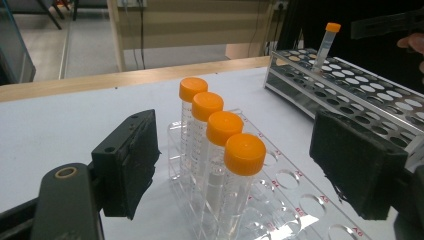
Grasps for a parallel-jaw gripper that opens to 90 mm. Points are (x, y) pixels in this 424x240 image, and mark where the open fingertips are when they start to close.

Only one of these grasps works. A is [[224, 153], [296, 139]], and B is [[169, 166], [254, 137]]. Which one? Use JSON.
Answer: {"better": "B", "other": "finger_hits_object"}

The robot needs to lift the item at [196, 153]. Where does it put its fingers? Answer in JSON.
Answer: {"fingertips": [[172, 174], [283, 171]]}

